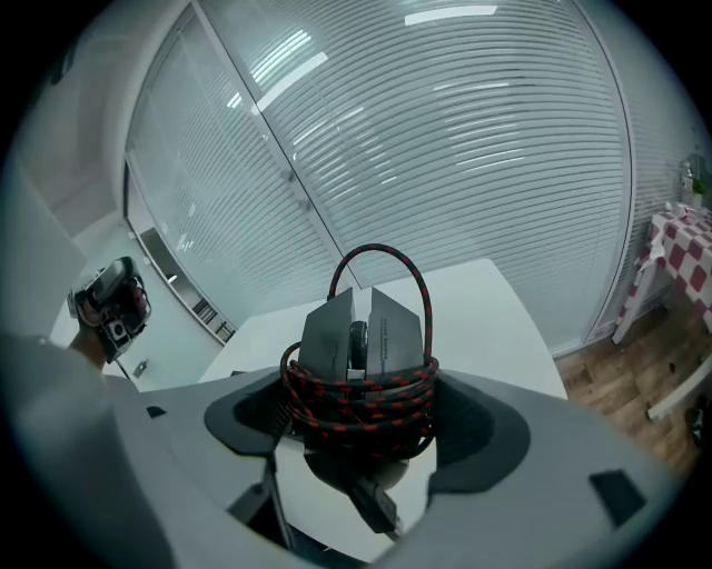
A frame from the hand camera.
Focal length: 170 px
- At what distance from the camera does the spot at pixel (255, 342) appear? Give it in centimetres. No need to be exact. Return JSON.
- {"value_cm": 62}
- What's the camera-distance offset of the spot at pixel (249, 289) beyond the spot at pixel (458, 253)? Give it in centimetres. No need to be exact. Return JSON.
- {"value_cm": 31}
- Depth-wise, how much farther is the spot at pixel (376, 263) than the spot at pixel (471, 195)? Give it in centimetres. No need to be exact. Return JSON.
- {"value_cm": 18}
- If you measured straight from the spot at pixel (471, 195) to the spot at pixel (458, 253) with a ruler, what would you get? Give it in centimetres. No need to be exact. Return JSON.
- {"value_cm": 17}
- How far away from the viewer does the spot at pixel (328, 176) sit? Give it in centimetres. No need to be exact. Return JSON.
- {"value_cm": 42}
